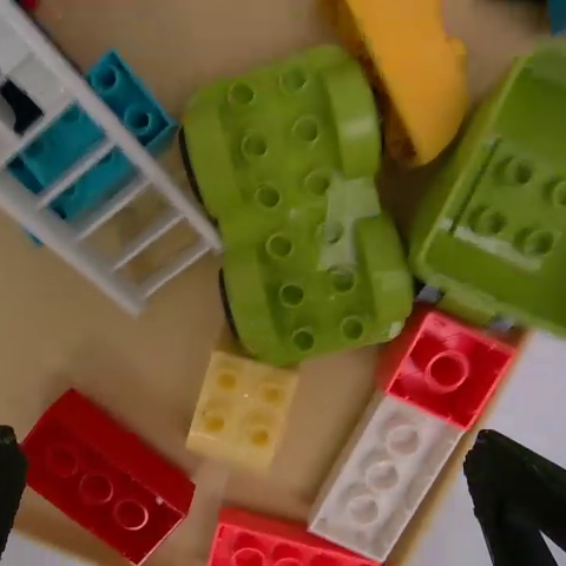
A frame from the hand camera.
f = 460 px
**Question:** To swap the white block at pixel <369, 478> and the small pale yellow block at pixel <243, 408>, which way should someone at the camera slide the white block at pixel <369, 478>, right or left?
**Answer:** left

**Question:** When passing the dark red block at pixel <107, 478> over to the small pale yellow block at pixel <243, 408>, does the object travel leftward in the photo?
**Answer:** no

**Question:** If you scanned the image starting at its right edge, which would you reach last, the white block at pixel <369, 478> or the dark red block at pixel <107, 478>?
**Answer:** the dark red block

